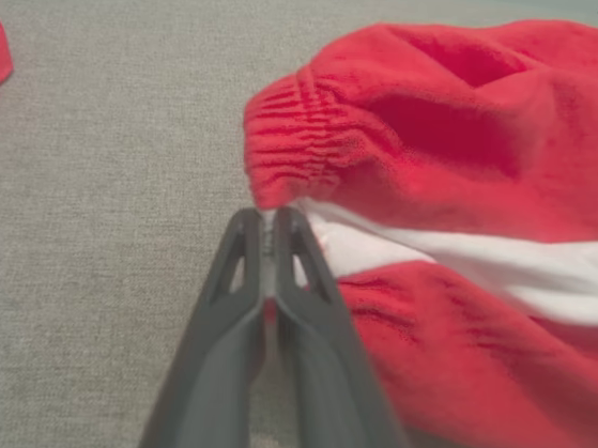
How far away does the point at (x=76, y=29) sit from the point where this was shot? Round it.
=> around 0.27 metres
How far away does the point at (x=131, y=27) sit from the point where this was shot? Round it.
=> around 0.28 metres
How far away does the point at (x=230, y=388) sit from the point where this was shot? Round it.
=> around 0.07 metres
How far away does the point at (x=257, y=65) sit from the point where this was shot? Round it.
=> around 0.27 metres
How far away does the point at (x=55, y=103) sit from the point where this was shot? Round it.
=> around 0.22 metres
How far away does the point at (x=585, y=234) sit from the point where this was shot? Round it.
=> around 0.14 metres
